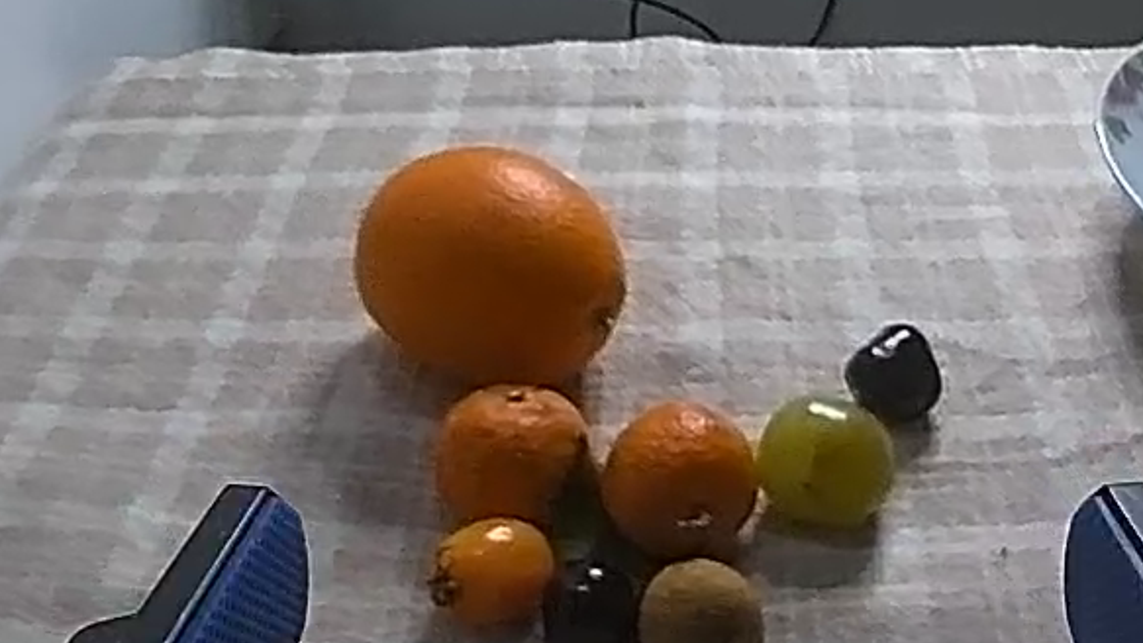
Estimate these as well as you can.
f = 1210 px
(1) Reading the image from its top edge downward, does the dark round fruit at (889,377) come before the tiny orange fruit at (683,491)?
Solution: Yes.
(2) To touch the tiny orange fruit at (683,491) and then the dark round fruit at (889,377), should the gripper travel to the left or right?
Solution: Right.
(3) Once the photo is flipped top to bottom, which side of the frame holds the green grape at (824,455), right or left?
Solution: Right.
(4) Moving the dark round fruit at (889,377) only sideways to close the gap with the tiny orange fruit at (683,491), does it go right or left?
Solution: Left.
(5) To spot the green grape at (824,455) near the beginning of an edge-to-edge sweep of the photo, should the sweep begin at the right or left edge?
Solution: Right.
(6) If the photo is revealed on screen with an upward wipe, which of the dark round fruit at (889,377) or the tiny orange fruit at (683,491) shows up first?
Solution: The tiny orange fruit.
